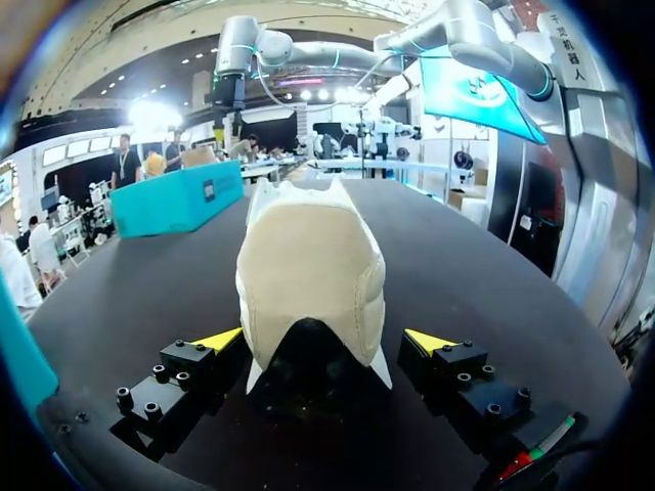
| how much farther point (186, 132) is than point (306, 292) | 162 in |
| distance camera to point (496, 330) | 6 in |
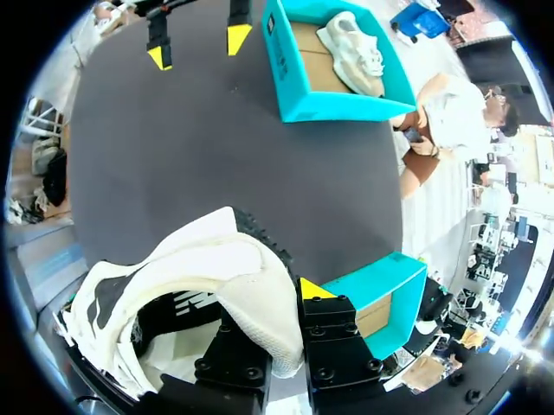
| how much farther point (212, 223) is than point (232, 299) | 2 in |
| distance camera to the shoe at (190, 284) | 3 in |
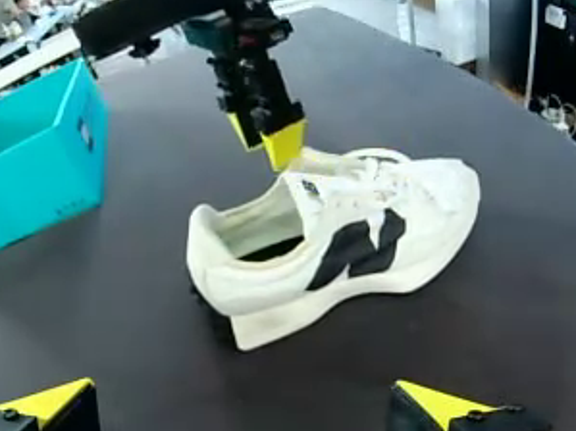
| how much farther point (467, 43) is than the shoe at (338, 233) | 65 in |
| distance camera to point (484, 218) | 16 in |
